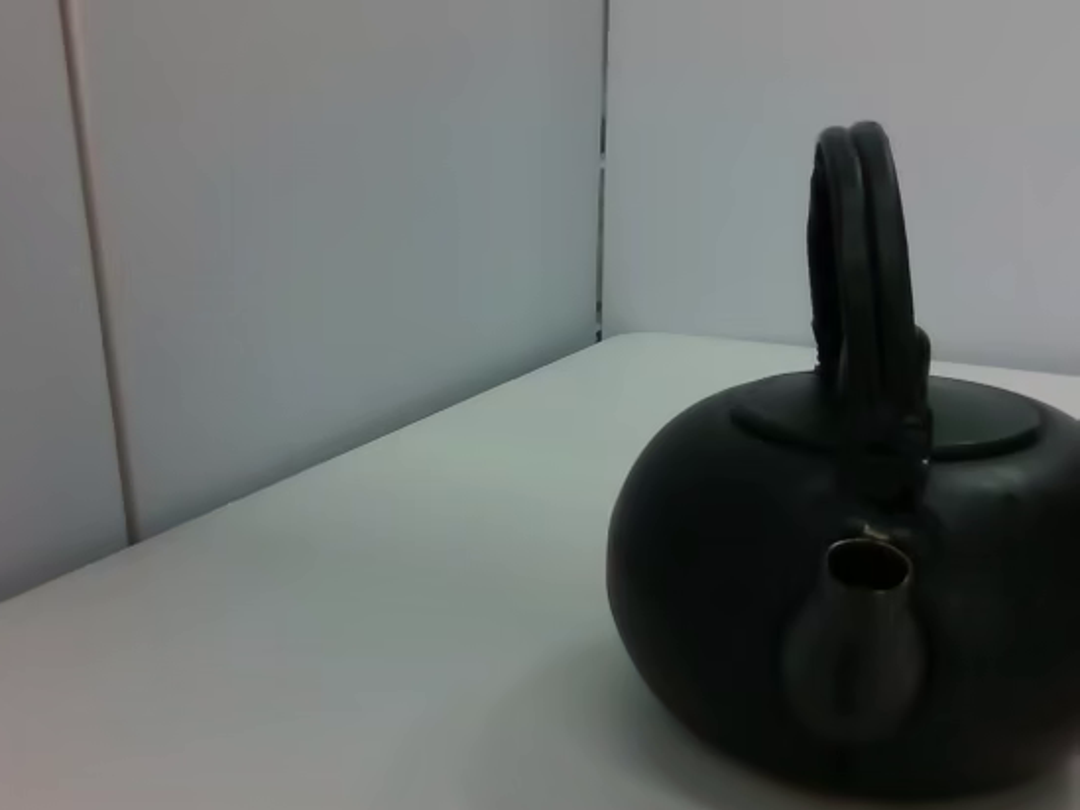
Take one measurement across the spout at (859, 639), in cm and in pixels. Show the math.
Physical span: about 2.6 cm
Edges: (783, 639), (921, 639)
Span in pixels = 921 - 783 = 138 px
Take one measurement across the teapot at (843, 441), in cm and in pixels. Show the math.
Physical span: about 15.2 cm
Edges: (843, 128), (843, 793)
Span in pixels = 793 - 128 = 665 px
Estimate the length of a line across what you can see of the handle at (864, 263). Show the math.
Physical span: about 8.5 cm
Edges: (852, 128), (886, 502)
Span in pixels = sqrt((886 - 852)^2 + (502 - 128)^2) = 376 px
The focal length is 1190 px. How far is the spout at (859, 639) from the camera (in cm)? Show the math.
Distance from the camera = focal length * physical span / span in pixels = 1190 * 2.6 / 138 = 22.4 cm
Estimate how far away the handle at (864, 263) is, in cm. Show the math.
Distance from the camera = focal length * physical span / span in pixels = 1190 * 8.5 / 376 = 26.9 cm
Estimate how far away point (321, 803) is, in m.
0.300
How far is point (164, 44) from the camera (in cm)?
43.9
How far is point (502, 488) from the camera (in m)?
0.510
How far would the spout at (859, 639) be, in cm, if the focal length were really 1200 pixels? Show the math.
Distance from the camera = focal length * physical span / span in pixels = 1200 * 2.6 / 138 = 22.6 cm
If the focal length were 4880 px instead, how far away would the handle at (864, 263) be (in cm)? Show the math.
Distance from the camera = focal length * physical span / span in pixels = 4880 * 8.5 / 376 = 110.3 cm
